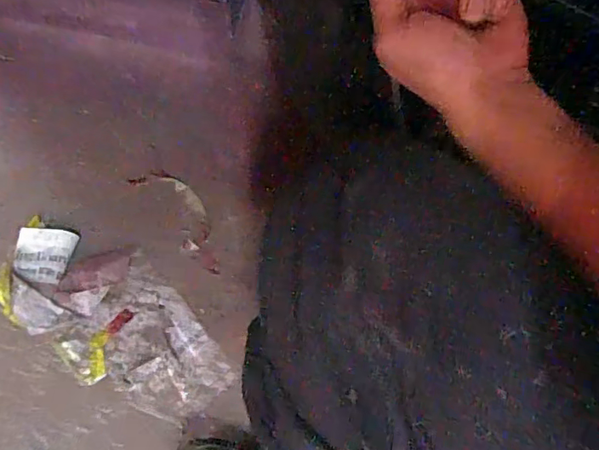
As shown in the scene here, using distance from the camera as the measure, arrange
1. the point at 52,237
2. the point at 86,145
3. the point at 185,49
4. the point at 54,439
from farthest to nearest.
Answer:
the point at 185,49 > the point at 86,145 > the point at 52,237 > the point at 54,439

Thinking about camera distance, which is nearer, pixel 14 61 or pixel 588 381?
pixel 588 381

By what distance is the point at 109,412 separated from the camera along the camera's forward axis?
62.7 cm

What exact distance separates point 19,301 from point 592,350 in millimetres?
646

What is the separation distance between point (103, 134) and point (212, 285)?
328mm

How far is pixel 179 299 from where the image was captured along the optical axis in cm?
68.5

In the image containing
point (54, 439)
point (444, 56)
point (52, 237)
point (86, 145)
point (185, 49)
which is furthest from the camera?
point (185, 49)

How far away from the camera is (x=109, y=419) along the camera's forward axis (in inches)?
24.50

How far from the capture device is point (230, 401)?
2.055 feet

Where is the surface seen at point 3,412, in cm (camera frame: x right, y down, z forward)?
(-36.9, 23.3, 62.5)

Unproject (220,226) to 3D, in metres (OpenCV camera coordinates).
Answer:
(-0.116, 0.002, 0.731)

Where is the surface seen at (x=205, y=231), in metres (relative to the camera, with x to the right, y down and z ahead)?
(-0.137, 0.009, 0.725)

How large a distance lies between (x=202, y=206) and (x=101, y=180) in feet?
0.540

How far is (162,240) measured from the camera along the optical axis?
2.368ft

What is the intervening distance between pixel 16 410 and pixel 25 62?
0.567 m

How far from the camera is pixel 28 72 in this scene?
2.780 ft

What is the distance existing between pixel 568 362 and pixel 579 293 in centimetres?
5.1

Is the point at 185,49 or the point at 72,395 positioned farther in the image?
the point at 185,49

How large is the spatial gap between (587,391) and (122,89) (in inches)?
31.80

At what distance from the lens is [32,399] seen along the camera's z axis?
634 mm

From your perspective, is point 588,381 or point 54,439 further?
point 54,439

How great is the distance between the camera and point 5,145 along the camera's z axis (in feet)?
2.588

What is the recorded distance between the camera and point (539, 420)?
0.303 meters
